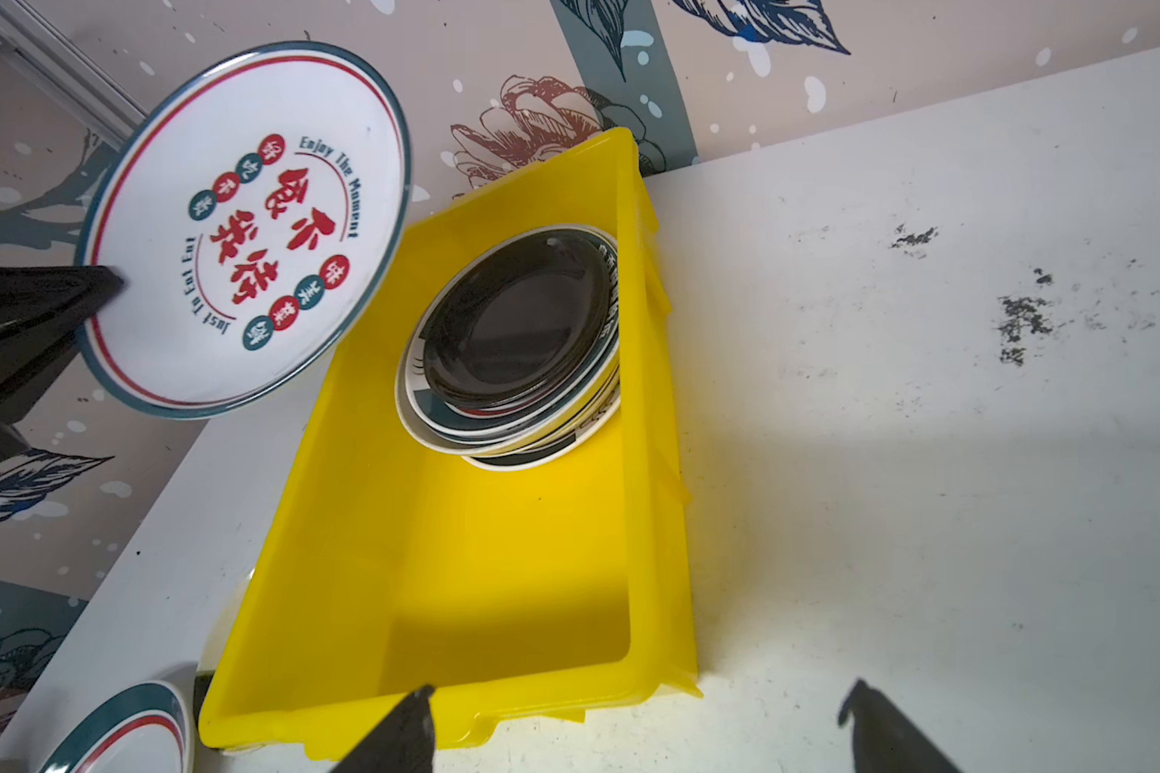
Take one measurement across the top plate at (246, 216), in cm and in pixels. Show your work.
Physical span ≈ 20.2 cm
Opposite edges: (108, 390), (374, 71)
Span in pixels = √((374 − 108)² + (390 − 71)²) = 415 px
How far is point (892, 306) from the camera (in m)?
0.329
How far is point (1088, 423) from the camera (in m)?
0.252
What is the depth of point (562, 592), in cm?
31.5
